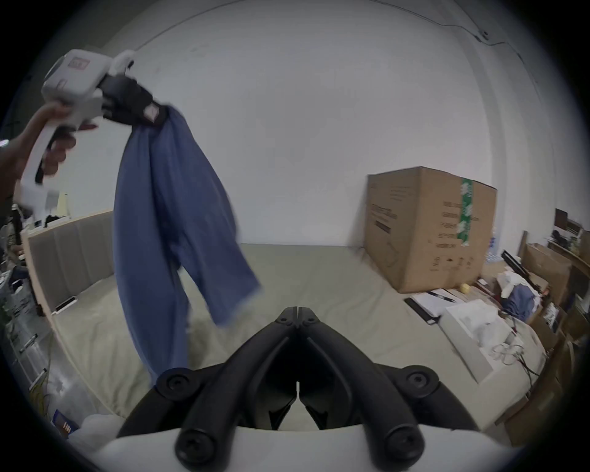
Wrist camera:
Distance of the point at (377, 255) from the lens? Use inches. Roughly is fine. Format: JSON
Answer: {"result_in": 35}
What's the distance to the point at (433, 162) from the camera position? Use inches. Roughly is fine. Format: JSON
Answer: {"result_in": 37}
Compare the depth of the point at (233, 323) and the point at (245, 147). Which is farther? Format: JSON
Answer: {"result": "point at (245, 147)"}
Camera distance of the point at (359, 239)? Use inches. Roughly is fine. Format: JSON
Answer: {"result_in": 46}
